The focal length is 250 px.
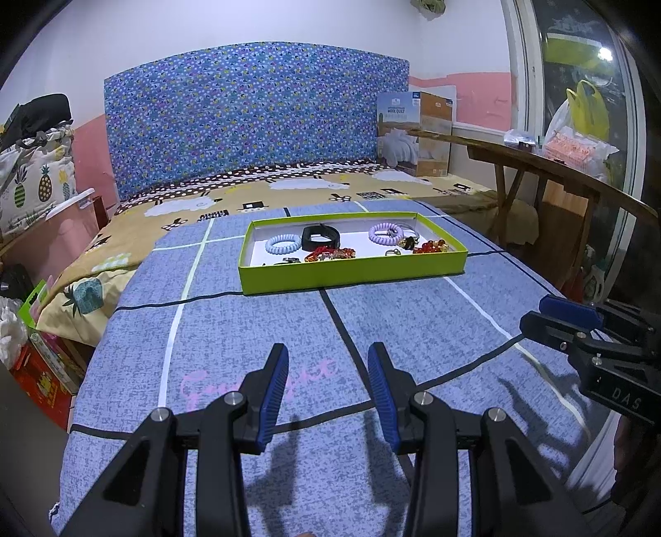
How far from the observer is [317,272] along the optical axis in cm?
26.5

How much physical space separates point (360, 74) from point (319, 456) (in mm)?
1817

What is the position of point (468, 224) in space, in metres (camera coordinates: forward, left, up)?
(0.768, -0.491, 0.208)

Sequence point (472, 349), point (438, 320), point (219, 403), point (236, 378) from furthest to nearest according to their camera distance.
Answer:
1. point (438, 320)
2. point (472, 349)
3. point (236, 378)
4. point (219, 403)

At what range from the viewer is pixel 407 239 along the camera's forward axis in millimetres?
348

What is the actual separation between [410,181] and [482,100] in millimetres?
768

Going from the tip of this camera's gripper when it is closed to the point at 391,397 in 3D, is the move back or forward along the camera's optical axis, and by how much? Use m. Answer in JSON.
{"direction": "back", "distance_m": 0.051}

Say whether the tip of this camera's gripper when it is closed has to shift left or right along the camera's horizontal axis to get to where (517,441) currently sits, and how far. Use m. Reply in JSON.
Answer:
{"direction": "right", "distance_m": 0.057}

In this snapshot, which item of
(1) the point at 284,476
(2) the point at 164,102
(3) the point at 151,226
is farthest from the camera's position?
(2) the point at 164,102

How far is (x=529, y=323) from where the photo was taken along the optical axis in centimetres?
12.6

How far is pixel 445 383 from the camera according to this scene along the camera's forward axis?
0.554 ft

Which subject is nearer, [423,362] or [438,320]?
[423,362]

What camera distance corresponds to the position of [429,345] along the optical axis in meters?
0.205

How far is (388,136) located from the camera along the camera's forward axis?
4.455 ft

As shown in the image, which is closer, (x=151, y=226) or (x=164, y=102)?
(x=151, y=226)

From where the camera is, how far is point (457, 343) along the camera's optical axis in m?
0.204

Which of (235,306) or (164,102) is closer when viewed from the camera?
(235,306)

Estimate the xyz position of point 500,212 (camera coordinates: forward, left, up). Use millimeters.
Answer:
(777, -660, 274)

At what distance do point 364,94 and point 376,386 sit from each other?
1753mm

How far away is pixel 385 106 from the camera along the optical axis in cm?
127.3

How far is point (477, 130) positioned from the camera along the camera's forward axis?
3.636 ft

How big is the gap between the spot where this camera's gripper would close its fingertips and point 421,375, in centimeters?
9.4

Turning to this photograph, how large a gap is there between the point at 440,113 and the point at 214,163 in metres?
1.334

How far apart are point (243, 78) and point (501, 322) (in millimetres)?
1566

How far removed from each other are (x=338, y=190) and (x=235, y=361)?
0.880m

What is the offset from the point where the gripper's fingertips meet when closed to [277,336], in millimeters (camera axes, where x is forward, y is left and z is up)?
(85, 43, -11)

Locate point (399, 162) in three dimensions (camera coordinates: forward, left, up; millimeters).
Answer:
(1373, -437, 736)
